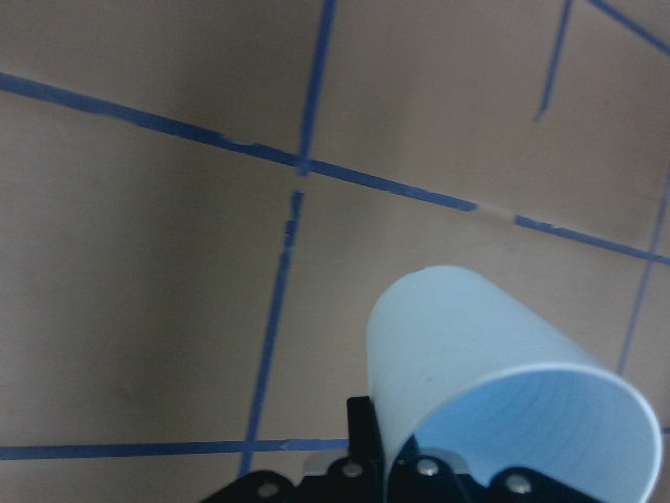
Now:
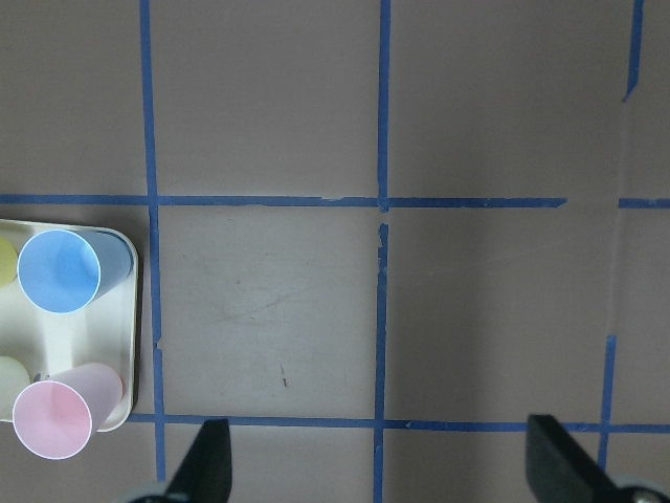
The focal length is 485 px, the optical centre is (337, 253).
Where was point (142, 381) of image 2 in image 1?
out of view
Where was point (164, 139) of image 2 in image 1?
out of view
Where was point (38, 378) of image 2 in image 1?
out of view
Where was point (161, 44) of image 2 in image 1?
out of view
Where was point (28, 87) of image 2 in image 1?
out of view
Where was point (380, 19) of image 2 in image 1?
out of view
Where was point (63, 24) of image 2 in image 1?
out of view
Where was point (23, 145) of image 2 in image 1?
out of view
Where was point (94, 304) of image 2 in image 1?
out of view
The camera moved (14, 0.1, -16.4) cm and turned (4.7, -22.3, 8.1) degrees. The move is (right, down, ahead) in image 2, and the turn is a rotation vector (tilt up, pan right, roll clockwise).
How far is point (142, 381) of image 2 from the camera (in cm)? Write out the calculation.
In image 1: out of view, so can't triangulate
Estimated depth ≈ 53.4 cm
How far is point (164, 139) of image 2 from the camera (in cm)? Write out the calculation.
In image 1: out of view, so can't triangulate
Estimated depth ≈ 50.1 cm
